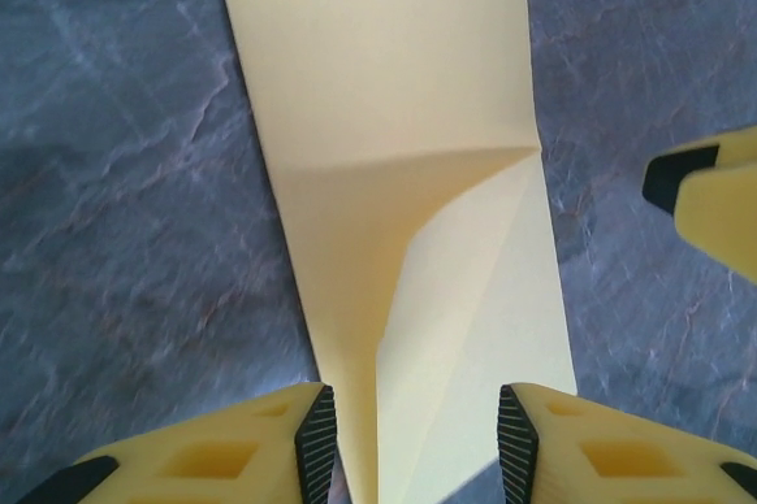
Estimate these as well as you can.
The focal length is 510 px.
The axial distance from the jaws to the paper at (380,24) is 0.070 meters.
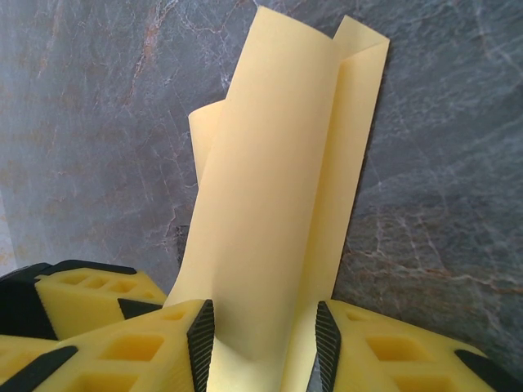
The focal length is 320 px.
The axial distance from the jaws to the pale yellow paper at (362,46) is 0.012 meters.
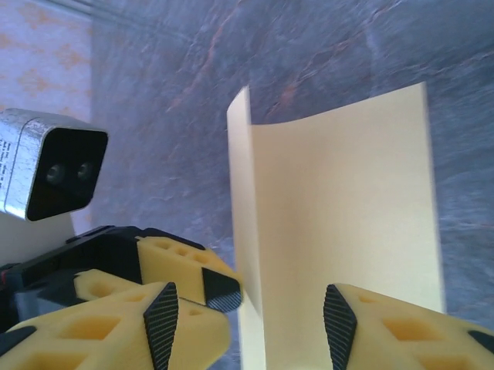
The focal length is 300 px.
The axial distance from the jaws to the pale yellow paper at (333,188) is 0.090 meters.
